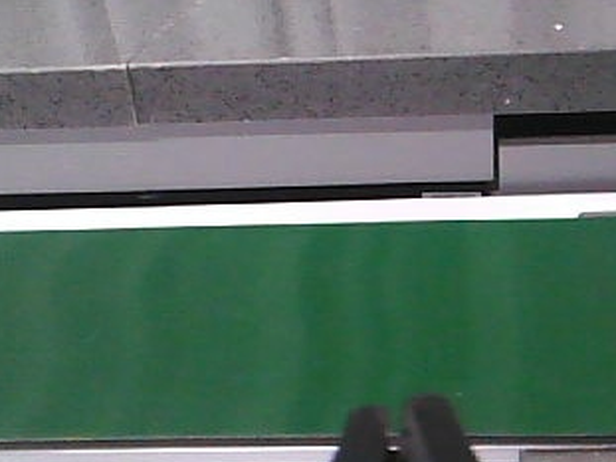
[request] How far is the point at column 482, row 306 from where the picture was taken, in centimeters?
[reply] 36.4 centimeters
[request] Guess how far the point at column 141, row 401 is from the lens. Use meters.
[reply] 0.334 meters
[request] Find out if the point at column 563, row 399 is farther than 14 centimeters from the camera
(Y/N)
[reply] Y
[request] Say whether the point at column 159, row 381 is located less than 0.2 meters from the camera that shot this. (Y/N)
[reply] N
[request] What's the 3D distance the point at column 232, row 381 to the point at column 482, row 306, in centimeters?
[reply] 9.7 centimeters
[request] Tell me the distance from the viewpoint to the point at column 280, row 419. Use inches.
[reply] 12.5 inches
